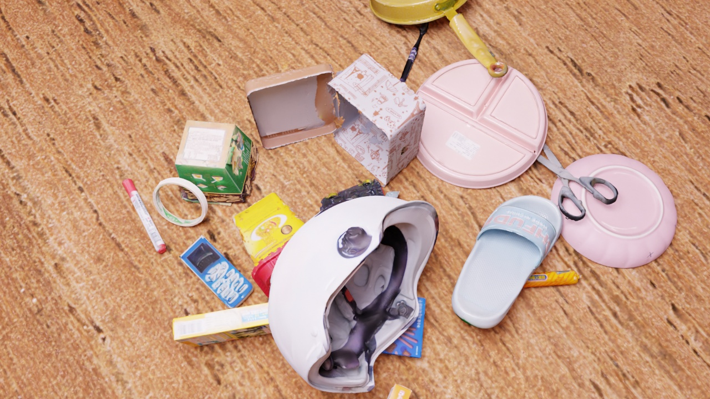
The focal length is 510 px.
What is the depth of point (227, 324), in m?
0.70
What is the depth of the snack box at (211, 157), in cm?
80.9
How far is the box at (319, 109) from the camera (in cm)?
78.9
